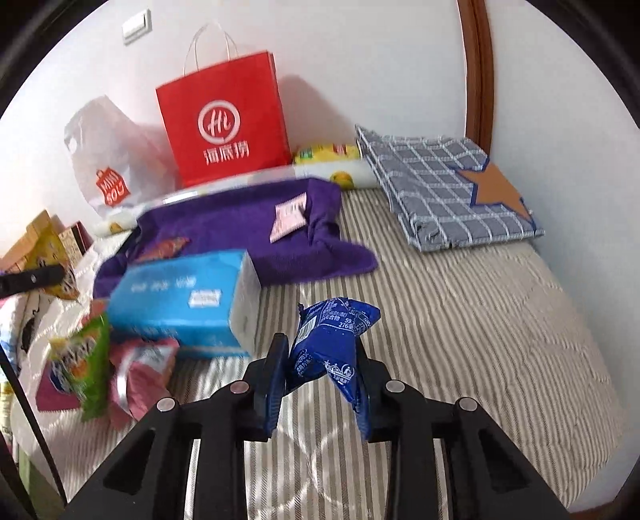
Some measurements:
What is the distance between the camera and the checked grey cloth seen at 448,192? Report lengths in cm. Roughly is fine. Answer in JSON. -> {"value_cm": 32}
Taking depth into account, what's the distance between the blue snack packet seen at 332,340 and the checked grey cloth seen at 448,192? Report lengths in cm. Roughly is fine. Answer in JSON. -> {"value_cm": 34}
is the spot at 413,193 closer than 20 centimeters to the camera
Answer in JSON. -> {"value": false}
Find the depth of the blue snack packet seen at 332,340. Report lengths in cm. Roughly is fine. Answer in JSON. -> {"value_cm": 9}
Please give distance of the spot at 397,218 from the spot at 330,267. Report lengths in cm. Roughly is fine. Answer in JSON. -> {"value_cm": 15}
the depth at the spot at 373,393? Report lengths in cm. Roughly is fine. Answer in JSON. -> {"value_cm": 7}
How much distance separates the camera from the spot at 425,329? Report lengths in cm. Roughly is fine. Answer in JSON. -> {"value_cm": 20}
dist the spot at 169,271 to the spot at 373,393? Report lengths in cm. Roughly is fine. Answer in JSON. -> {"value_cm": 21}
